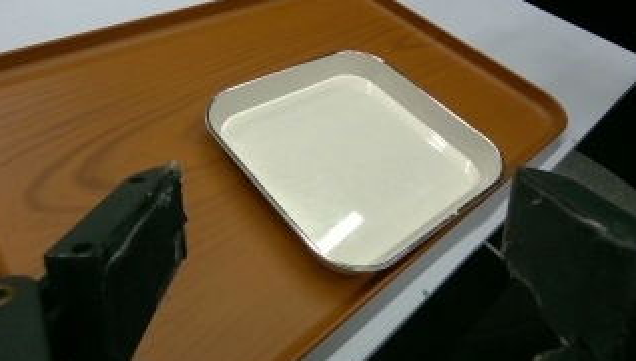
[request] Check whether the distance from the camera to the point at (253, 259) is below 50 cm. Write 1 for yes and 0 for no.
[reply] 1
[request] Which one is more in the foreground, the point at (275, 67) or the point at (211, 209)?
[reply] point at (211, 209)
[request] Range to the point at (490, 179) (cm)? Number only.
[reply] 28.7
